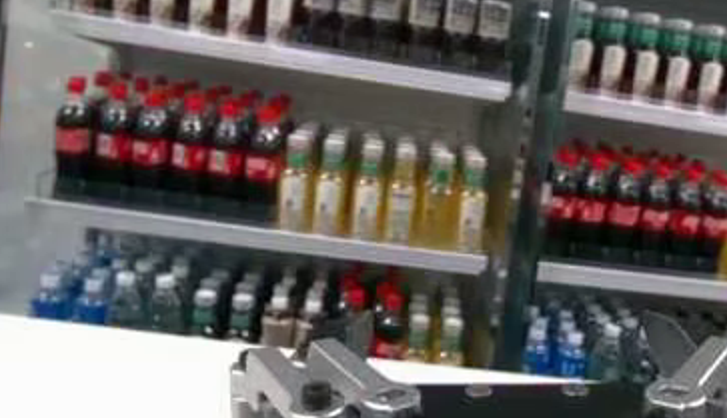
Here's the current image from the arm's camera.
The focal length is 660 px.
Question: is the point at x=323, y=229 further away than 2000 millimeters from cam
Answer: no

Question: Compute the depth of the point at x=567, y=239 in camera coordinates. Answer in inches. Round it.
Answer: around 53 inches

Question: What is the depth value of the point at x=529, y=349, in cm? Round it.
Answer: around 137 centimeters

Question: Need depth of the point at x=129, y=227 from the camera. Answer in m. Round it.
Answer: around 1.34 meters

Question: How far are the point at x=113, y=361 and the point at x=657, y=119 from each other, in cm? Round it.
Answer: around 112 centimeters

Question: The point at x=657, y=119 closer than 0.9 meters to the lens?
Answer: no

